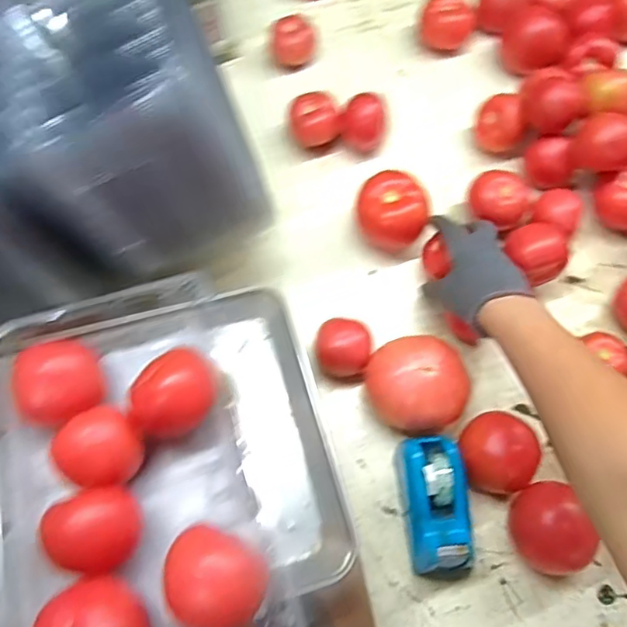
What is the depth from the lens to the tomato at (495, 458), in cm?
53.4
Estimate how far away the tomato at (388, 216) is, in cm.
65.6
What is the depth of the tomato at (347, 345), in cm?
58.4
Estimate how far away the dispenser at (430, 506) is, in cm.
51.2
